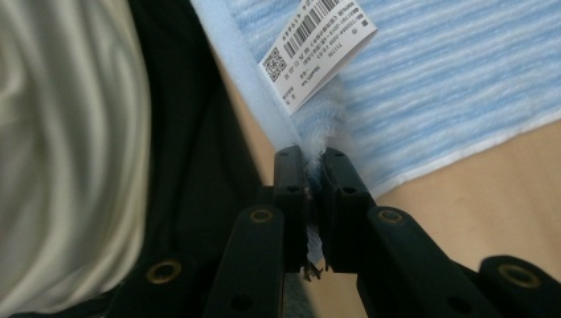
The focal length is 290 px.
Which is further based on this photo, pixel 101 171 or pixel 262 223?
pixel 101 171

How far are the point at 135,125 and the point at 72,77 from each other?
0.169 feet

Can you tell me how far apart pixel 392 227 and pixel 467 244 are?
0.612 feet

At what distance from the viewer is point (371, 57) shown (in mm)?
224

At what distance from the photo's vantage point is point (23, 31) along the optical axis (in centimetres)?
17.3

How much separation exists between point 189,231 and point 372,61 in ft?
0.685

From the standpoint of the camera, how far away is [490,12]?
23.2 centimetres

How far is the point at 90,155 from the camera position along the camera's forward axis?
0.673 feet

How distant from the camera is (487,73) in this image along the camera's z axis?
0.749 ft

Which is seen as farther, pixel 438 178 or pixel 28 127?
pixel 438 178

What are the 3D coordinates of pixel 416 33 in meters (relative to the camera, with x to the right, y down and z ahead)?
(0.109, -0.101, 0.228)

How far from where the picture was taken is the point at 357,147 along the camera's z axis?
21.4 cm

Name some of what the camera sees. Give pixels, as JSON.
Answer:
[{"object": "barcode", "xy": [304, 31]}]

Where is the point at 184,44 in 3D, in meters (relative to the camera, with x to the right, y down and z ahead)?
(-0.080, -0.098, 0.243)

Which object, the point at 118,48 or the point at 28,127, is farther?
the point at 118,48

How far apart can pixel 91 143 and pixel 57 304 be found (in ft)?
0.479

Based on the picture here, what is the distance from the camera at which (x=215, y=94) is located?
25.6 cm

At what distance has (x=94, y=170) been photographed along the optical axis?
0.208 meters
